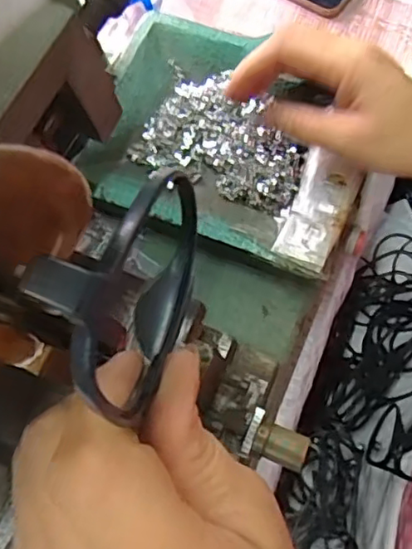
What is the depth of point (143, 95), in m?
0.385
